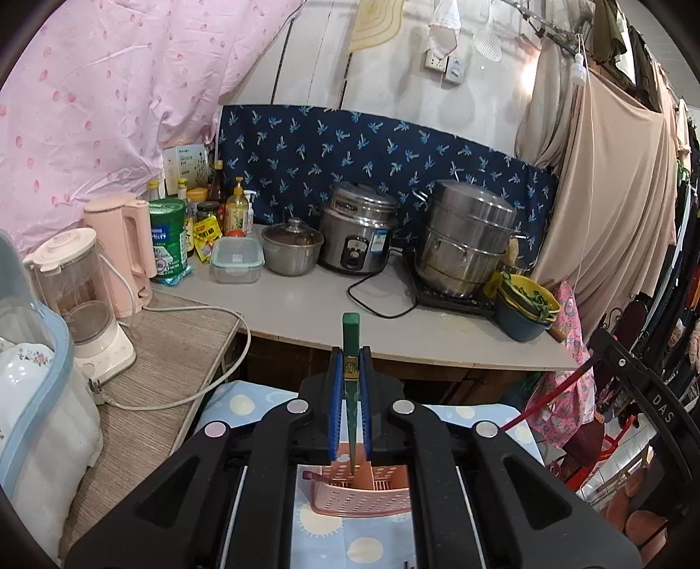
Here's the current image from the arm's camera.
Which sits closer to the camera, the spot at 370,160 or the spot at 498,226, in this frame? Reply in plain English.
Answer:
The spot at 498,226 is the nearer one.
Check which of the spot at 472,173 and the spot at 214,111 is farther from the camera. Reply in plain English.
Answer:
That would be the spot at 472,173.
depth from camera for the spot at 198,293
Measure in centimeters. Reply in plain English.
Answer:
Maybe 61.1 centimetres.
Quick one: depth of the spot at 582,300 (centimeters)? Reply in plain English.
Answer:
Looks like 101.1 centimetres.
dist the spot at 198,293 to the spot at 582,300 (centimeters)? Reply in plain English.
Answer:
Approximately 164.3 centimetres.
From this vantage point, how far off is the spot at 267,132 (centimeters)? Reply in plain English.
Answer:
Around 88.0 centimetres.
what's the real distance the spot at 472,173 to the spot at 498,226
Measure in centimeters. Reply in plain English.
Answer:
Straight line: 40.0 centimetres.
